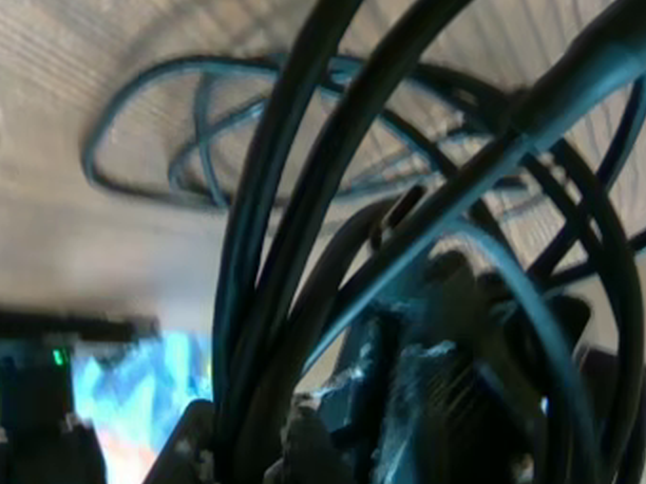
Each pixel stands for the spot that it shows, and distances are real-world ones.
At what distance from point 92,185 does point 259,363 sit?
0.665 feet

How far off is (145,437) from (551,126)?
119.1 centimetres

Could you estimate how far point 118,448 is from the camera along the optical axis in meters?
1.166

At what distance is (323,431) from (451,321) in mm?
59

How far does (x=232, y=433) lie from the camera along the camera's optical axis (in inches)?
3.49

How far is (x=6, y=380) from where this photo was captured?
1.486 ft

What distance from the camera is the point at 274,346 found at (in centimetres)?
9.0

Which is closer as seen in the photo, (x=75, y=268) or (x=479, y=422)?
(x=479, y=422)

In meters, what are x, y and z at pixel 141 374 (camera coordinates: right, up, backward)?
(-0.354, -0.258, -1.181)

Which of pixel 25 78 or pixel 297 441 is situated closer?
pixel 297 441

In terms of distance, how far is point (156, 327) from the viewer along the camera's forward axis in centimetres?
65.4

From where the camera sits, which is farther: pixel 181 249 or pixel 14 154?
pixel 181 249

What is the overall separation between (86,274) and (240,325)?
13.69 inches

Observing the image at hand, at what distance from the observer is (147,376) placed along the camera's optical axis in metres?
1.177

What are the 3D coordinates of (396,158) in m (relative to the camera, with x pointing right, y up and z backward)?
(0.032, 0.037, -0.278)

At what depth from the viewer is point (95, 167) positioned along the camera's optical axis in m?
0.250

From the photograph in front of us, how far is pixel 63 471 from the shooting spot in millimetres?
448
